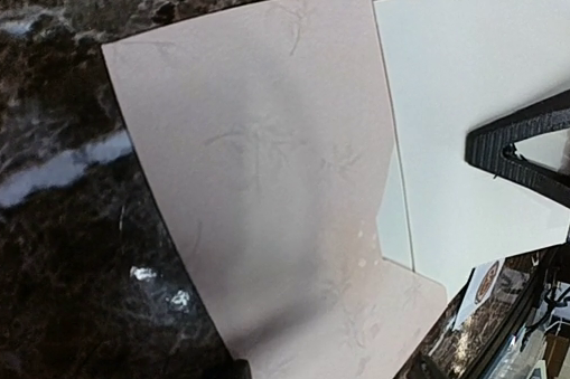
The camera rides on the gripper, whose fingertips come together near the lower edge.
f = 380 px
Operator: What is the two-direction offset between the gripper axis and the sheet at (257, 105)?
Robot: Left 1.8 cm and up 6.6 cm
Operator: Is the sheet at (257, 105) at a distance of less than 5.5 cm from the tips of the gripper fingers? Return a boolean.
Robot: False
